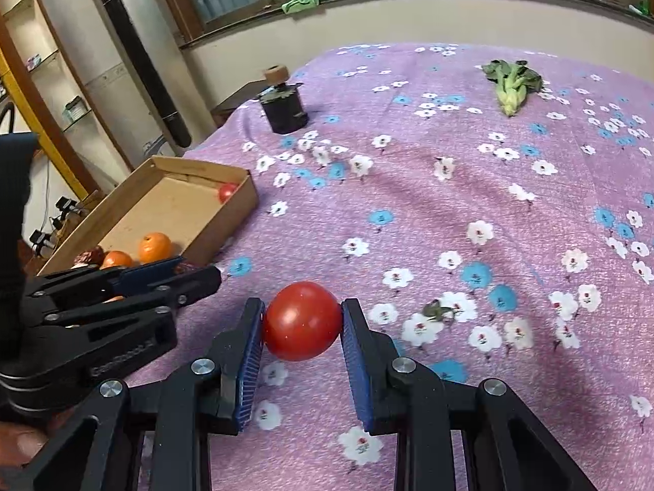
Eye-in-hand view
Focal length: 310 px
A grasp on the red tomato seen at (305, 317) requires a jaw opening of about 2.7 cm.
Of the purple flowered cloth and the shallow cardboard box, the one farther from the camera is the shallow cardboard box.
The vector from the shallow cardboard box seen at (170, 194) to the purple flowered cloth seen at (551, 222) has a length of 41.6 cm.
